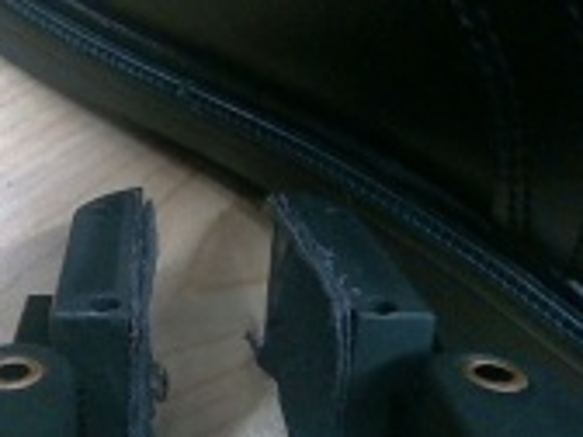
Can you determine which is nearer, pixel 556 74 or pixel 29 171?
pixel 556 74

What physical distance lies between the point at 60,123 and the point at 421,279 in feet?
0.21

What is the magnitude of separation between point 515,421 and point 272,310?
0.04 m

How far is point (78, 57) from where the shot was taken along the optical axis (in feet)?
0.36

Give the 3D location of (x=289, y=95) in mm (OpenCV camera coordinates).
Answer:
(-1, -16, 103)

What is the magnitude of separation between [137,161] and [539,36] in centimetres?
6.6

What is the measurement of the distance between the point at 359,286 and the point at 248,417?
0.141 ft

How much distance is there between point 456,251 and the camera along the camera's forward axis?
102mm

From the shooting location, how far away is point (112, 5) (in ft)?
0.35

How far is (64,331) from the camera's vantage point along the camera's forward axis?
70 millimetres

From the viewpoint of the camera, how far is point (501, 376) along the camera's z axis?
74 mm

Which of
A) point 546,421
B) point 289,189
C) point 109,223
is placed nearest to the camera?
point 546,421

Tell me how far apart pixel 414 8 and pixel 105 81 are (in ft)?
0.16

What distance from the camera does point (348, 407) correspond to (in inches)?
2.93

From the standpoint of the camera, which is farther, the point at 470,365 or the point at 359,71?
the point at 359,71

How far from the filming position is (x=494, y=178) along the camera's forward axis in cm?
9.4

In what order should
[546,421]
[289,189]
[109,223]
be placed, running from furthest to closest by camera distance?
[289,189], [109,223], [546,421]

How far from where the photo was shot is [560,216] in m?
0.09

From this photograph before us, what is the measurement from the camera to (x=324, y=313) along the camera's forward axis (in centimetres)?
7.7

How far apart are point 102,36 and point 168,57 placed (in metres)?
0.01

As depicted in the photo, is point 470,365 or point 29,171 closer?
point 470,365

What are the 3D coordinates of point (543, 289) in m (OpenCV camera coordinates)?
(0.030, 0.009, 0.100)

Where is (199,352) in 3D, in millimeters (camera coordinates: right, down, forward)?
(-14, 20, 113)
